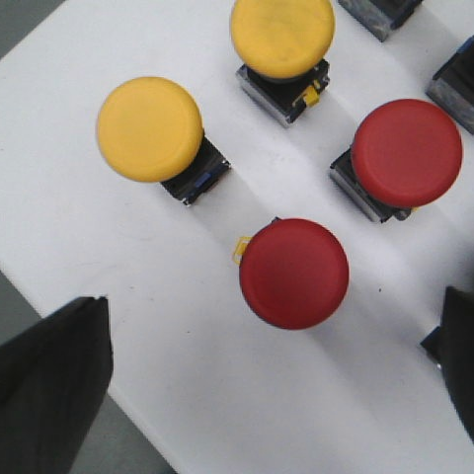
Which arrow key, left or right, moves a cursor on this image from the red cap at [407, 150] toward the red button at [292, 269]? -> Left.
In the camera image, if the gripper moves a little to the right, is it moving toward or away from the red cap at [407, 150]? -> Toward.
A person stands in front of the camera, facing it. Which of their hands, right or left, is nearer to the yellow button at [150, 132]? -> Right.
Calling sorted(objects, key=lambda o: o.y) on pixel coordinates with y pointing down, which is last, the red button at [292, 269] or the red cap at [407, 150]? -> The red button.
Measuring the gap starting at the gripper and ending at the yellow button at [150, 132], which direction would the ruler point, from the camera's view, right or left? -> Left.
